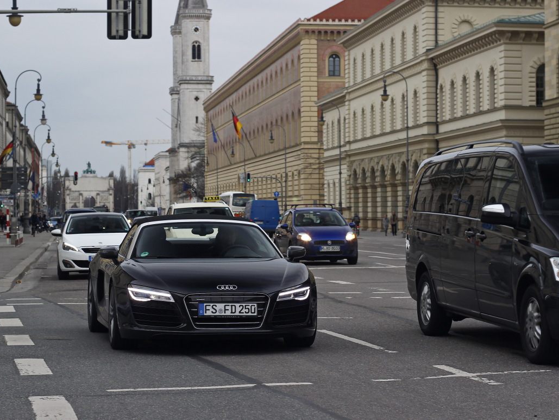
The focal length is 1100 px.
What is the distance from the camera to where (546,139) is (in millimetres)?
50001

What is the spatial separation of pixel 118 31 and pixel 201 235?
12.1m

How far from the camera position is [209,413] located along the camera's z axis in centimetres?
715

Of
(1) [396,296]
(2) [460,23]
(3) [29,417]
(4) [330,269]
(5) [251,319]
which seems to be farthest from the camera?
(2) [460,23]

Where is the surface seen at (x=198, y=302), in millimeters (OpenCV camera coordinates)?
(-735, 836, 9929)

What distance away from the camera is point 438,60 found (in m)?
67.4

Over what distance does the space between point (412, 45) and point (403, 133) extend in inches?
227

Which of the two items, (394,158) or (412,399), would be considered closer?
(412,399)

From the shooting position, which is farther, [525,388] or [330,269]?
[330,269]

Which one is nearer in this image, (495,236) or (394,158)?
(495,236)

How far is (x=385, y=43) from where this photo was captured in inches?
3056

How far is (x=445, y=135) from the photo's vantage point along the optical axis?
65140 mm

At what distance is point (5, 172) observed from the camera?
52.3 metres

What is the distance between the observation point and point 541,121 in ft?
187

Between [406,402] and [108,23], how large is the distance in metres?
16.7

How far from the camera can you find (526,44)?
57.5 m

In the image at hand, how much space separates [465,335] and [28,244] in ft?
136

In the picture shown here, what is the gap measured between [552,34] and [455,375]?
44.3m

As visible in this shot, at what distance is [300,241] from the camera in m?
29.7

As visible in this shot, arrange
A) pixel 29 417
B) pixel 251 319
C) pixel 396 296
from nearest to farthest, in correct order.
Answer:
1. pixel 29 417
2. pixel 251 319
3. pixel 396 296

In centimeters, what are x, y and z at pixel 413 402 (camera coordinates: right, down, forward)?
(93, 133, 759)

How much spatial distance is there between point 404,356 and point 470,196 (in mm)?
1888

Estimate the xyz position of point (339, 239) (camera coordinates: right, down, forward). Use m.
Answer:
(1.61, 0.80, 29.62)
